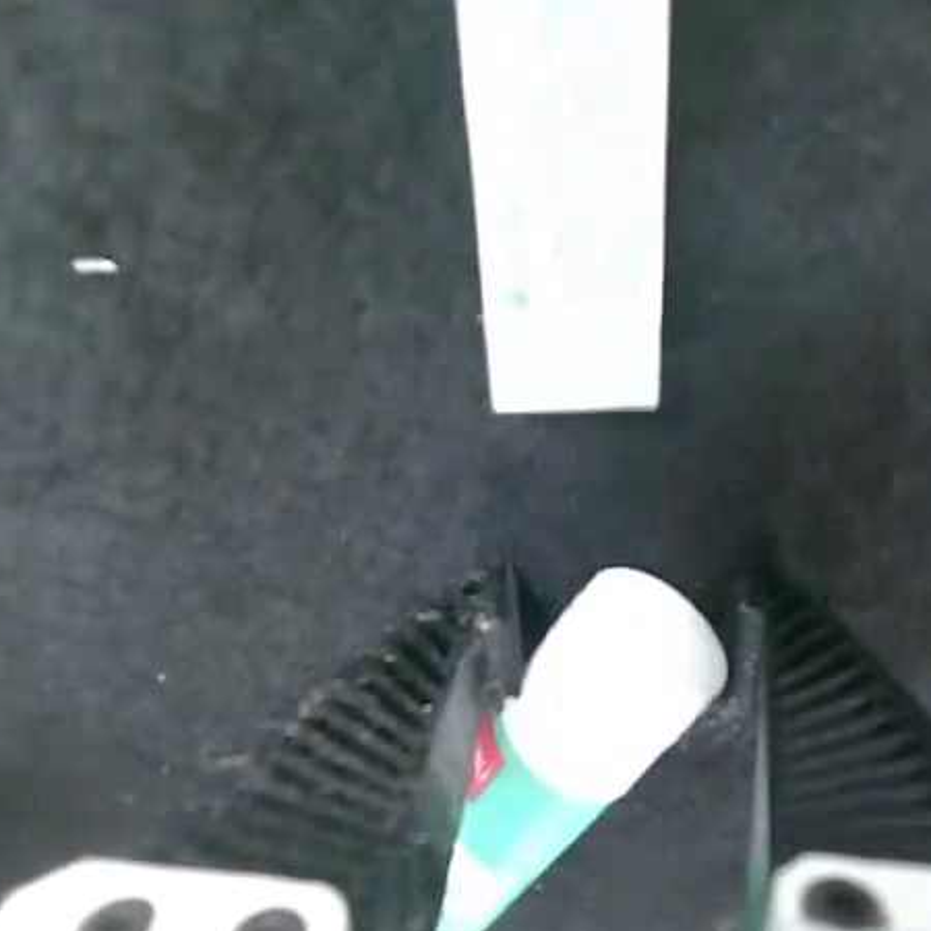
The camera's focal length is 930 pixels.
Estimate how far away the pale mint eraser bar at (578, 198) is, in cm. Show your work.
Physical size: about 1.9 cm
Endpoints: (474, 198), (663, 198)
Apparent size = 663 - 474 = 189 px
Distance = focal length * physical size / apparent size = 930 * 1.9 / 189 = 9.3 cm
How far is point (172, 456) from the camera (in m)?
0.113
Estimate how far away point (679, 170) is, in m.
0.093
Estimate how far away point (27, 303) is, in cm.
10.2
